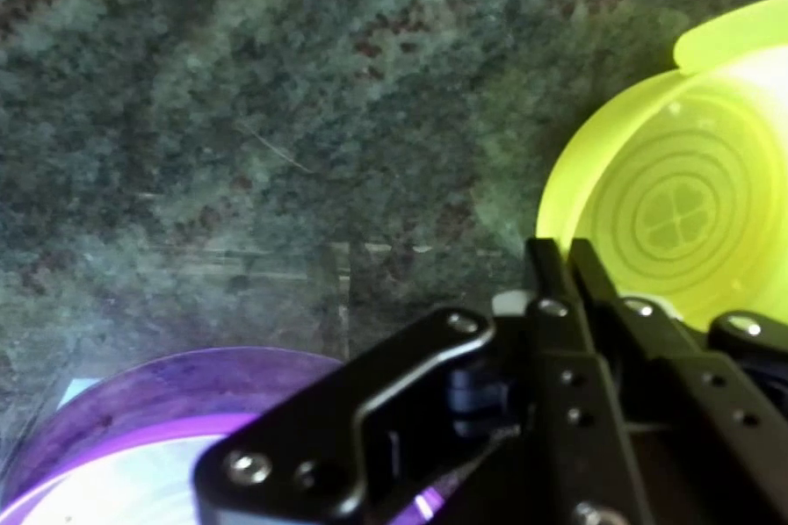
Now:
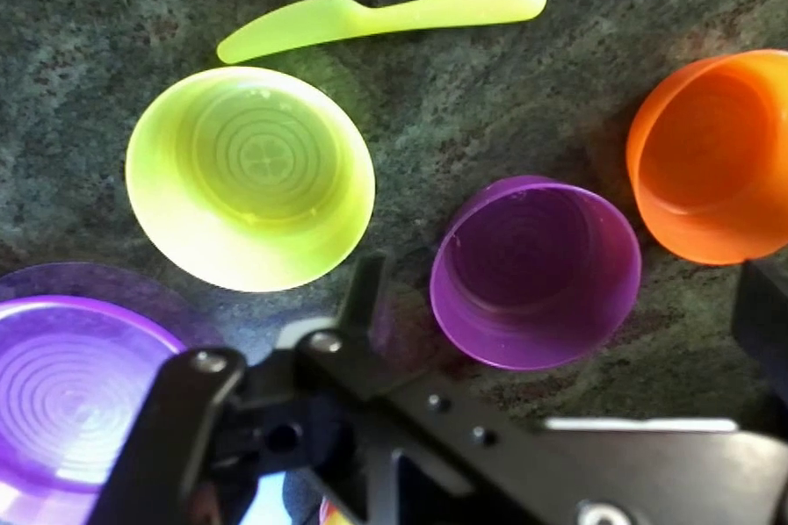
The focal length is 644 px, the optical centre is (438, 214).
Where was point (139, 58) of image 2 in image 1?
[544, 37]
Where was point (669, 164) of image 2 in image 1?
out of view
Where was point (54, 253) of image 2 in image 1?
[276, 339]
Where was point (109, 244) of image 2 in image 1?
[373, 335]
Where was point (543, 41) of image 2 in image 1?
out of view
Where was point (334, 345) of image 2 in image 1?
on the gripper
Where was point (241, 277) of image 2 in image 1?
hidden
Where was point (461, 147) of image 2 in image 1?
out of view
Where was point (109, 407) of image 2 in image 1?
out of view
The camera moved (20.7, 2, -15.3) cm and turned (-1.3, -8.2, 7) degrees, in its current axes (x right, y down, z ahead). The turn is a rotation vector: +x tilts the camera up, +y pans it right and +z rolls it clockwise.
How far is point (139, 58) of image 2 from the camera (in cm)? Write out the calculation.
In image 1: (544, 37)
Lens distortion: small
Without the rotation = (544, 37) rotated by (1.3, 8.2, -7) degrees = (618, -3)
Parallax in x = 618 - 139 = 479 px
Pixels from centre = 618 - 438 = 180 px
Depth = (focal length · move right - pixels from centre · move ahead) / parallax = (644 · 20.7 - 180 · (-15.3)) / 479 = (13330.8 - (-2754)) / 479 = 16084.8 / 479 = 33.6 cm
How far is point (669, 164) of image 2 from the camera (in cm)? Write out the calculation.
In image 1: out of view, so can't triangulate
Depth by eye ≈ 38.7 cm
